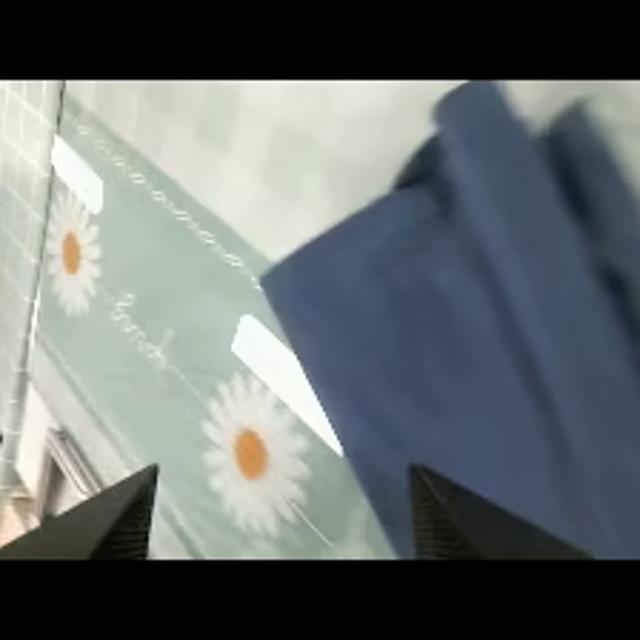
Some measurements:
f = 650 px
Input: How far is the point at x=467, y=524 from where the picture was taken?
Output: Around 15.2 centimetres.
Input: Hey, which is nearer the camera, the point at x=138, y=307 or the point at x=355, y=110?
Output: Should be the point at x=355, y=110.
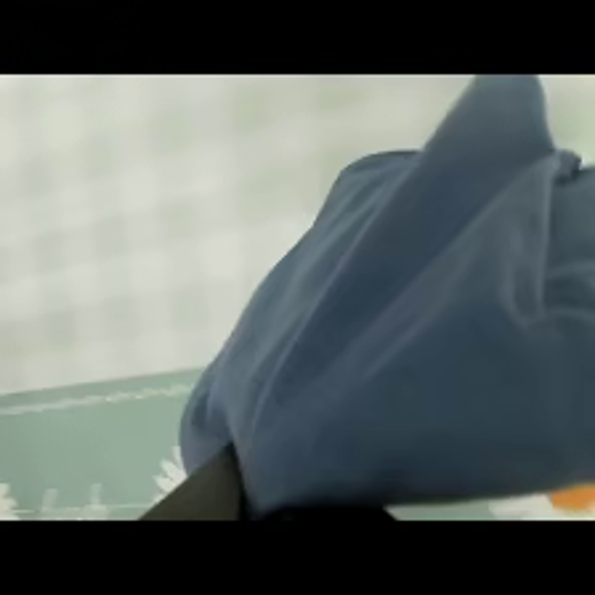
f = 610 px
Input: How far is the point at x=261, y=171 from where the picture was taken?
Output: Around 52.4 centimetres.
Input: Hey, which is nearer the camera, the point at x=107, y=487 or the point at x=253, y=131?
Output: Should be the point at x=253, y=131.
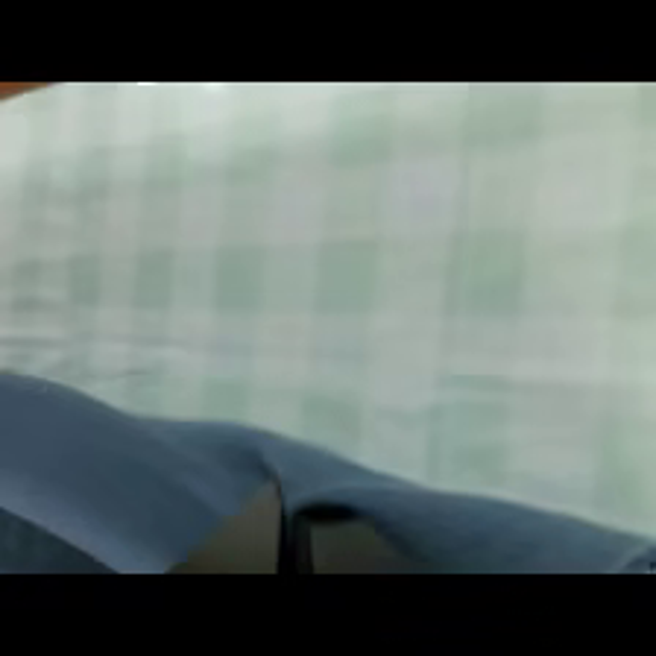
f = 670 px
Input: How far is the point at x=572, y=124 from where the picture was taken?
Output: Around 29.6 centimetres.
Input: Hey, which is nearer the camera, the point at x=311, y=376 or the point at x=27, y=273?
Output: Should be the point at x=311, y=376.
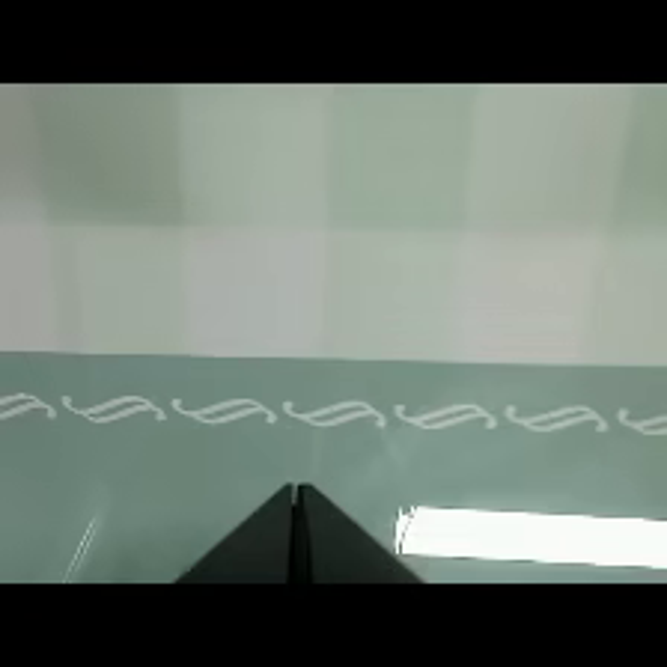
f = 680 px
Input: How far is the point at x=90, y=108 from where the picture was taken?
Output: Around 19.7 centimetres.
